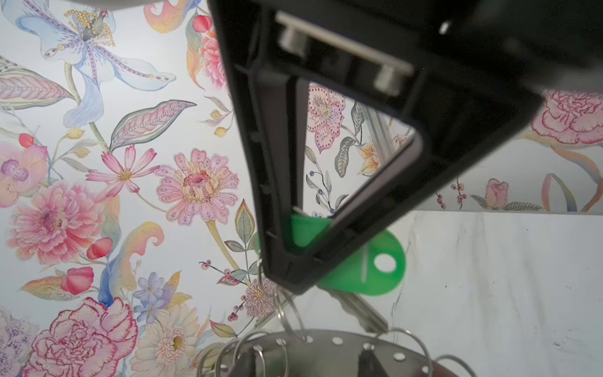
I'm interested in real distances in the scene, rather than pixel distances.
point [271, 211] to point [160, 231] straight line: 20.3 inches
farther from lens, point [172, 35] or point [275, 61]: point [172, 35]
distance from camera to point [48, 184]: 18.1 inches
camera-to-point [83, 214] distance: 18.9 inches
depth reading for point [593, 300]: 13.3 inches
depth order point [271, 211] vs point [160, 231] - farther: point [160, 231]
